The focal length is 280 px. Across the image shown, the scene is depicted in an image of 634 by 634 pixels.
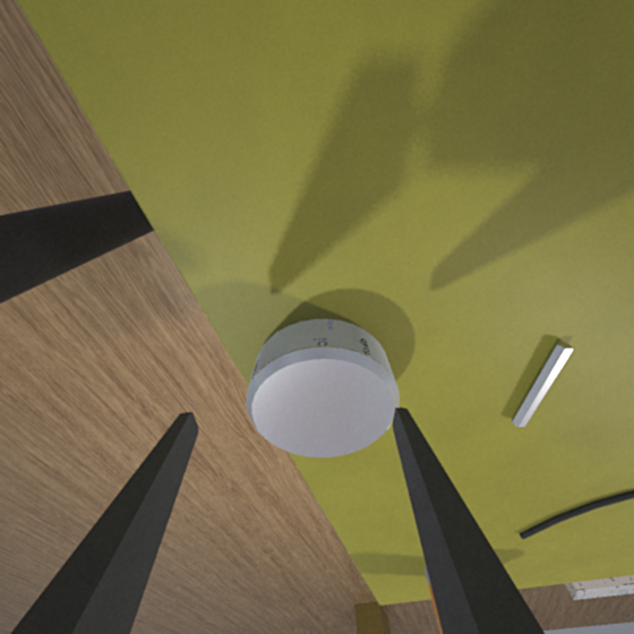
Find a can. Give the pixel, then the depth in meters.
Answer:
(322, 388), 0.141 meters

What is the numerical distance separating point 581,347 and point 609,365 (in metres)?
0.030

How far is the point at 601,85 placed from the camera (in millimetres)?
109

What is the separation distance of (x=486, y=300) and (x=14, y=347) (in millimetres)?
1407

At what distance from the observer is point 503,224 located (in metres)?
0.135

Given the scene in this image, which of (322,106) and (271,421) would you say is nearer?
(322,106)

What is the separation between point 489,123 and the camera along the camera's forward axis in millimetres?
114

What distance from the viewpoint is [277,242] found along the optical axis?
0.453ft

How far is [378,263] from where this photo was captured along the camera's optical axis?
0.144 metres

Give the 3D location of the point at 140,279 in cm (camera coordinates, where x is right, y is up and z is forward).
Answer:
(-53.5, 11.5, 84.1)

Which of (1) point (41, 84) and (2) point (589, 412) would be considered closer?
(2) point (589, 412)

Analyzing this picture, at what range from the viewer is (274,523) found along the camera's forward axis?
1.619 meters

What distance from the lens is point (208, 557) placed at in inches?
72.52

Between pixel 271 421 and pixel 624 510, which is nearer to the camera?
pixel 271 421

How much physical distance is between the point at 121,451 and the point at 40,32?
62.03 inches

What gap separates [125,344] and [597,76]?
117.1cm

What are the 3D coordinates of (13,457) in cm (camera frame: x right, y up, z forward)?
(-140.2, -65.0, 127.7)

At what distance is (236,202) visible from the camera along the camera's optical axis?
128mm
